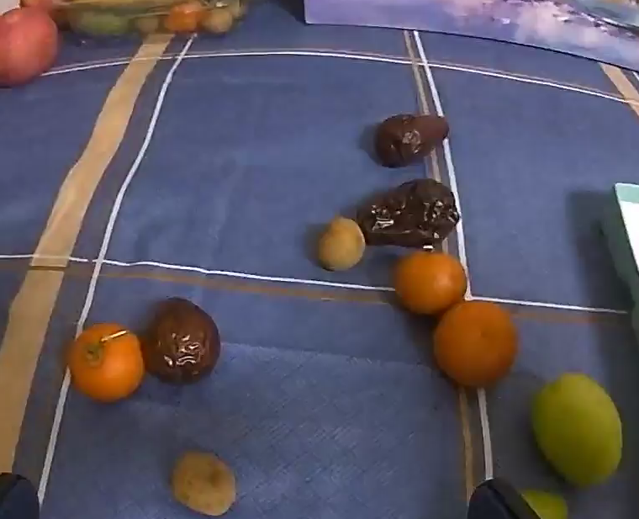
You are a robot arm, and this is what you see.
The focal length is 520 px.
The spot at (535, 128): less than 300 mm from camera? No
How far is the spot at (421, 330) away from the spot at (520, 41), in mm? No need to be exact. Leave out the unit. 346
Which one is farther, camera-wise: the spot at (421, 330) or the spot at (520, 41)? spot at (520, 41)
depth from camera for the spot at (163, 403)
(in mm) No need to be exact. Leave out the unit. 222
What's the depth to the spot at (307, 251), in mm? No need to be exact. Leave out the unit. 279
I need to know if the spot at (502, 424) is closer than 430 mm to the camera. Yes
